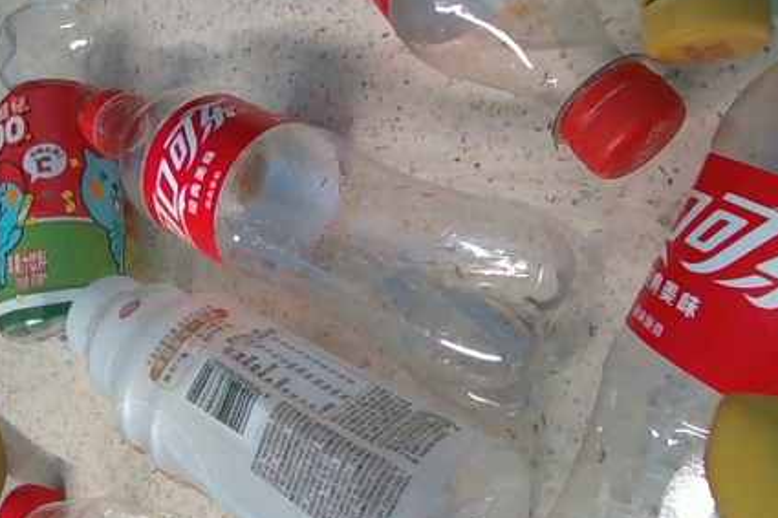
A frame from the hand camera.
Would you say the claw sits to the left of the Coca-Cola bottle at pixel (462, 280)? yes
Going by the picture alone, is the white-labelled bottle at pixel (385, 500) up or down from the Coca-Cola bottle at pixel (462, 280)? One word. down
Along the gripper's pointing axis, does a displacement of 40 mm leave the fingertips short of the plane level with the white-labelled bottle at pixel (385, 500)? yes
